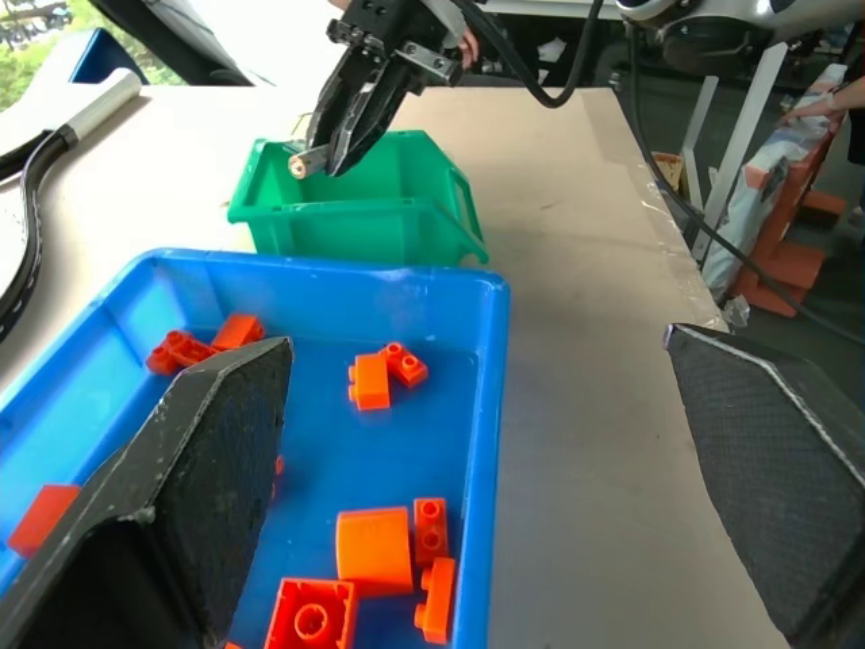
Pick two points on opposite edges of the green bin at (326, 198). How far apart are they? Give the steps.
Real span: about 17.2 cm
Edges: (233, 198), (472, 198)
Span in pixels = 472 - 233 = 239 px
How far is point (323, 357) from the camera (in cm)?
32.9
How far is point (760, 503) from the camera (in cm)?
7.2
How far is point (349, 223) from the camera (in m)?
0.34
